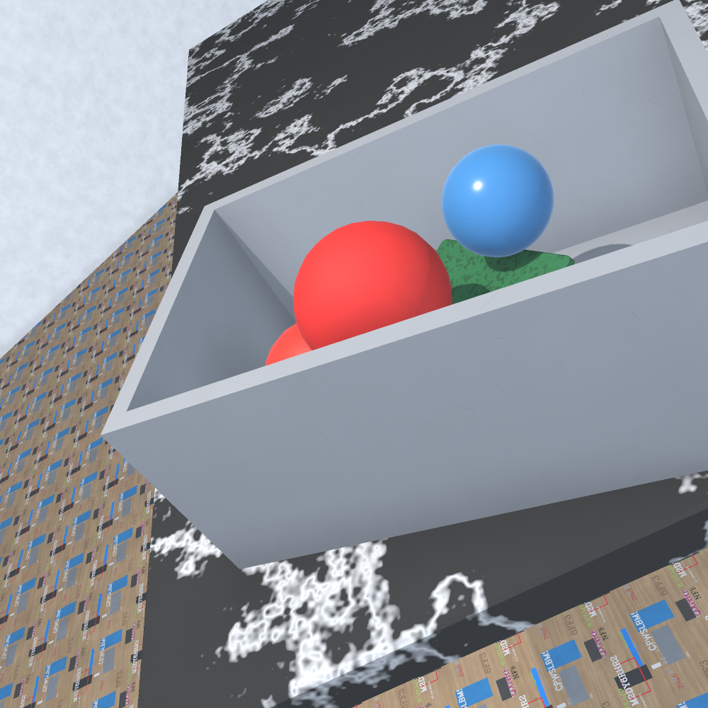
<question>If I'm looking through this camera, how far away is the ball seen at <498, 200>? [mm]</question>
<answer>380 mm</answer>
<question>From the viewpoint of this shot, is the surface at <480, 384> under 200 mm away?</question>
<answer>No</answer>
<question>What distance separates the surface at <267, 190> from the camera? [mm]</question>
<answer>495 mm</answer>
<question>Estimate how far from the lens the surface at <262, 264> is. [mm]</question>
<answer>534 mm</answer>
